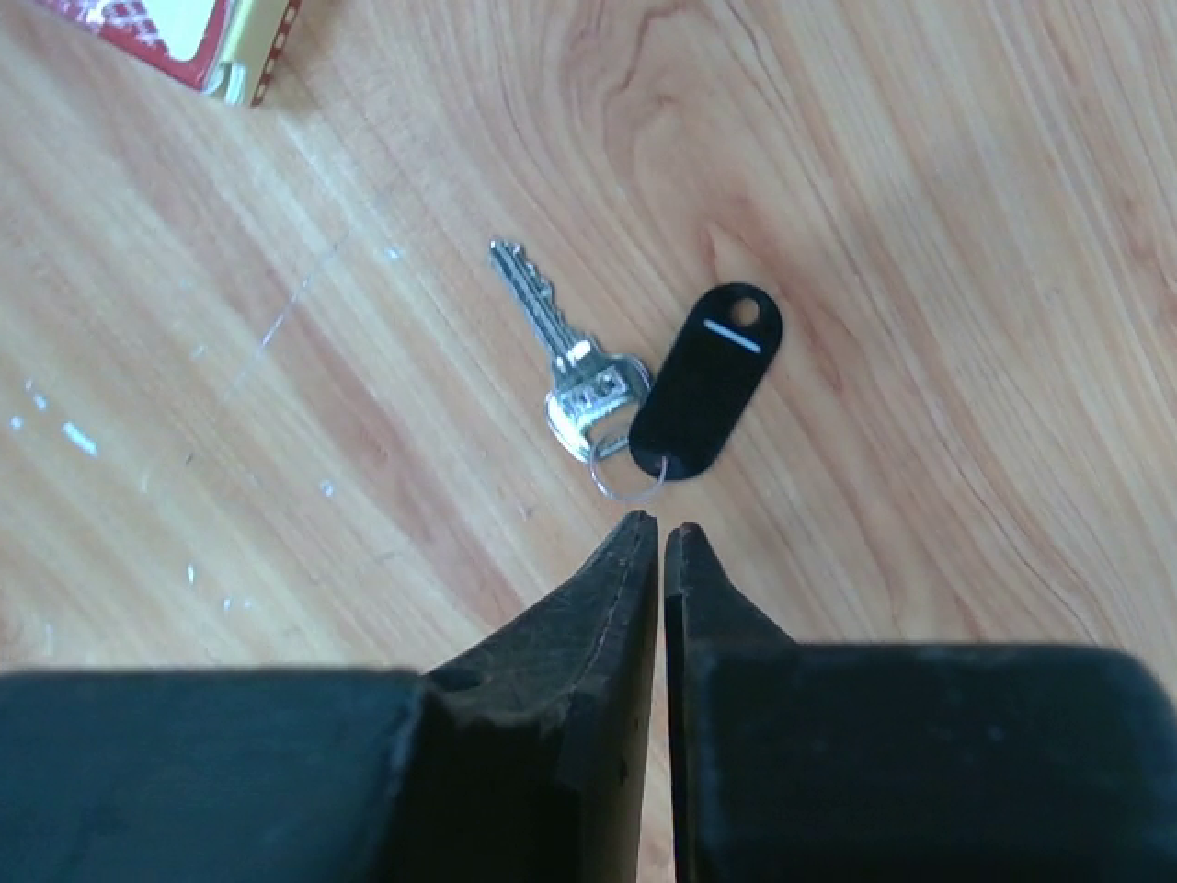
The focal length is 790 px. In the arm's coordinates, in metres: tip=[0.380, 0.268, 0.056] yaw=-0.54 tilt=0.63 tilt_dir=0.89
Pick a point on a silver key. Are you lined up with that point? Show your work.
Silver key: pixel (600, 381)
Going straight down, the gripper lands at: (653, 474)
Offset right in the picture ≈ -0.011 m
Offset up in the picture ≈ 0.022 m
Picture right, in the arm's axes = (cos(yaw), sin(yaw)) = (cos(-0.54), sin(-0.54)) = (0.858, -0.514)
Picture up, in the arm's axes = (-sin(yaw), cos(yaw)) = (0.514, 0.858)
Move = offset right · picture right + offset up · picture up = -0.011 · (0.858, -0.514) + 0.022 · (0.514, 0.858) = (0.002, 0.025) m
Target = tip + move = (0.380, 0.268) + (0.002, 0.025) = (0.382, 0.293) m
Length of the move = √(0.002² + 0.025²) = 0.025 m
Lined up (within 0.02 m)? 0.025 ≥ 0.02, so no
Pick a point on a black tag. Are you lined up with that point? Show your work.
Black tag: pixel (731, 335)
Going straight down, the gripper lands at: (653, 474)
Offset right in the picture ≈ 0.018 m
Offset up in the picture ≈ 0.033 m
Picture right, in the arm's axes = (cos(yaw), sin(yaw)) = (cos(-0.54), sin(-0.54)) = (0.858, -0.514)
Picture up, in the arm's axes = (-sin(yaw), cos(yaw)) = (0.514, 0.858)
Move = offset right · picture right + offset up · picture up = 0.018 · (0.858, -0.514) + 0.033 · (0.514, 0.858) = (0.032, 0.019) m
Target = tip + move = (0.380, 0.268) + (0.032, 0.019) = (0.412, 0.287) m
Length of the move = √(0.032² + 0.019²) = 0.037 m
Lined up (within 0.02 m)? 0.037 ≥ 0.02, so no
